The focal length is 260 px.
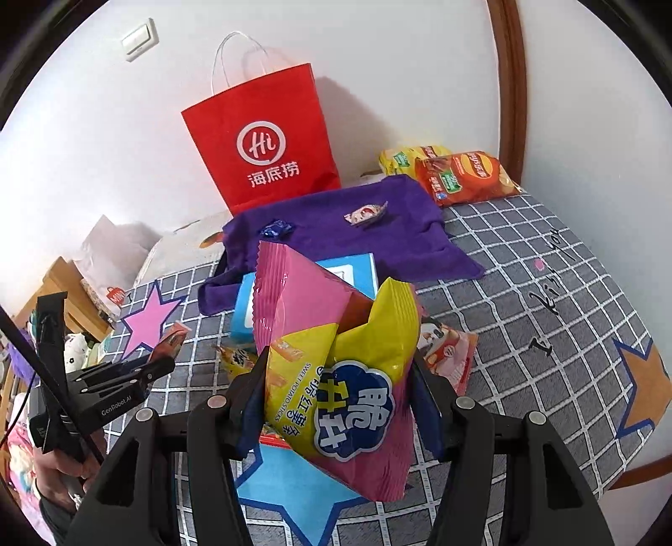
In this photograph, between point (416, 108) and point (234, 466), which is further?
point (416, 108)

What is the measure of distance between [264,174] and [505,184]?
0.440 meters

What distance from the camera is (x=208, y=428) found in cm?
6.0

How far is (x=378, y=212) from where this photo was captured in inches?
15.31

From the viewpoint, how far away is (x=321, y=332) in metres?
0.094

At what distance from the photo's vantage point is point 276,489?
0.176 metres

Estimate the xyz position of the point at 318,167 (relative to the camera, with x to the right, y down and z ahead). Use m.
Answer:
(-0.040, -0.210, 0.426)

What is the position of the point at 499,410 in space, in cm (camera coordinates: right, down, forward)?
(14.6, 11.6, 18.6)

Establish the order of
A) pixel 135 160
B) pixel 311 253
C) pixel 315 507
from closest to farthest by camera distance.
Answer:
1. pixel 315 507
2. pixel 311 253
3. pixel 135 160

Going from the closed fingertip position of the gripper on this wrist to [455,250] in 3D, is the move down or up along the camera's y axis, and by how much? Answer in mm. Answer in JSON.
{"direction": "up", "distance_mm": 79}

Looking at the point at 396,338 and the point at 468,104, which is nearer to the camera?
the point at 396,338

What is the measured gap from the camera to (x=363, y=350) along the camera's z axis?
9.2cm

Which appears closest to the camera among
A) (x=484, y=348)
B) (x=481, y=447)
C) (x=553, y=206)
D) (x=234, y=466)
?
(x=481, y=447)

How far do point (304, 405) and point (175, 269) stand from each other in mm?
491

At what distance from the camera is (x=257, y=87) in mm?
298

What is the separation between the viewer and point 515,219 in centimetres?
35.4

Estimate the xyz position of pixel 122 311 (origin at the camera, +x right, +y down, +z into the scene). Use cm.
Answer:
(-45.6, 5.5, 39.5)

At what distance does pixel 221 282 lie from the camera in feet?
1.097

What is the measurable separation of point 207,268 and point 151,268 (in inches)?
8.18

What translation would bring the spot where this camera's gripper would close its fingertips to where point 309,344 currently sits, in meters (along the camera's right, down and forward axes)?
(-0.013, -0.015, -0.037)

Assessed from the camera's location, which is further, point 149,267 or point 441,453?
point 149,267

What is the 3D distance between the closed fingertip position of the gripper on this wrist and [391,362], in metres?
0.042

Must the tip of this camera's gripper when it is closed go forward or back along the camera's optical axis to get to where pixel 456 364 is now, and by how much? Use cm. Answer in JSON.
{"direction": "forward", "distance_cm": 7.4}

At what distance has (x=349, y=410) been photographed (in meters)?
0.087

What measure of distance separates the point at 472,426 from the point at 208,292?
350 mm

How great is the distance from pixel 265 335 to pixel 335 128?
0.516 m

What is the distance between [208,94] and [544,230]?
2.237 ft
